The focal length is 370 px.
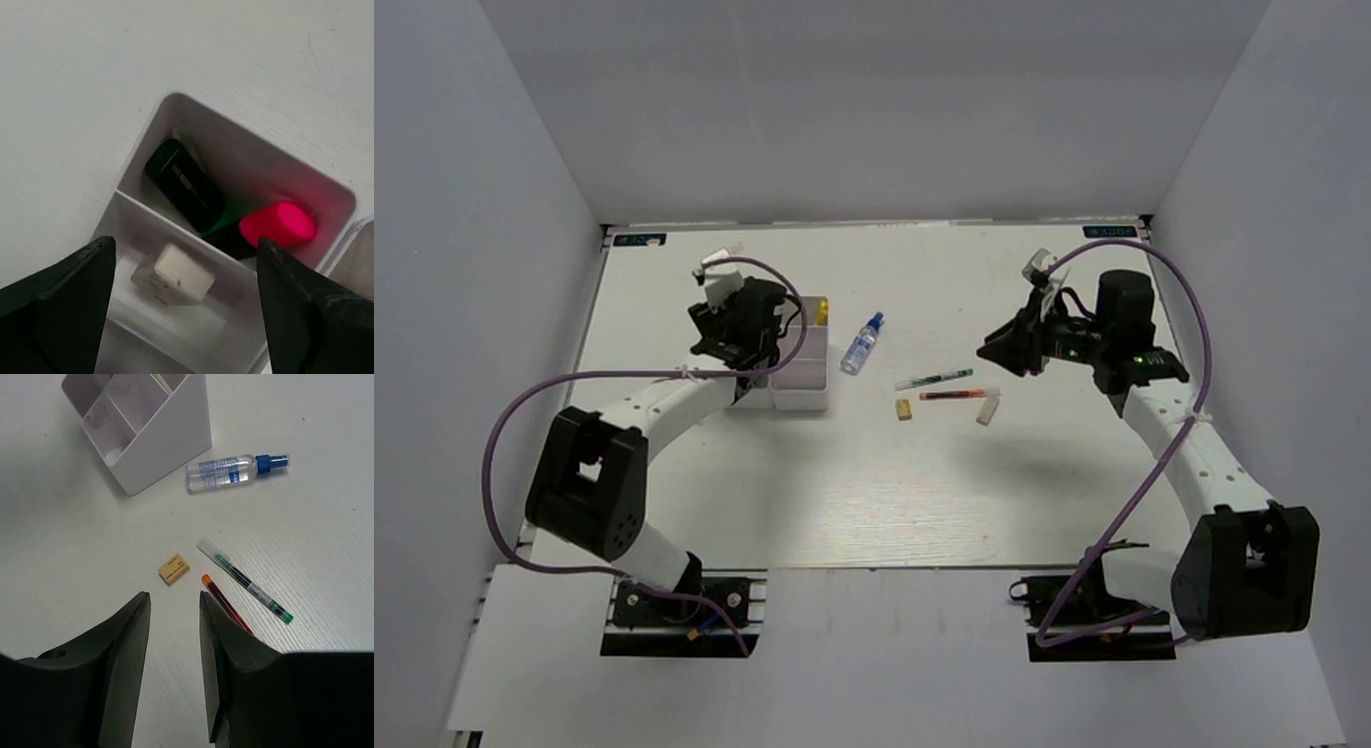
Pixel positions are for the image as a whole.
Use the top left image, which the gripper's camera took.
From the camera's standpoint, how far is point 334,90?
318 mm

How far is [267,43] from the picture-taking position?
1.072ft

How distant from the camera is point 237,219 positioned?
0.21 m

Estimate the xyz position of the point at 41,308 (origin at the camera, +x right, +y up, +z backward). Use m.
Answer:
(-0.033, -0.027, -0.083)

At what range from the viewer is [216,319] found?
0.845 ft

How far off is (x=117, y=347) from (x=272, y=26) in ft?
0.96

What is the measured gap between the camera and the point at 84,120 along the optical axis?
0.30m

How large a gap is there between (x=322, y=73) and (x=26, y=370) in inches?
12.61

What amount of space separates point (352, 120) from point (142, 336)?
0.815 feet

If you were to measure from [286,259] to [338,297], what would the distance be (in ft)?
0.10

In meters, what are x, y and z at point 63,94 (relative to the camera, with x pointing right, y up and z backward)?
(-0.099, 0.074, -0.303)

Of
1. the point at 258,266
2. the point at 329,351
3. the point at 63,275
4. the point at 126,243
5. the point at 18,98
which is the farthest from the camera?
the point at 18,98

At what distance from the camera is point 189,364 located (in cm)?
17.5

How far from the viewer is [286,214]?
174mm

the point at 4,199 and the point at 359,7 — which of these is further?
the point at 359,7

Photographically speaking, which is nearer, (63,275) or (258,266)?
(63,275)

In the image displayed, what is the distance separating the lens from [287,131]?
30.5 cm
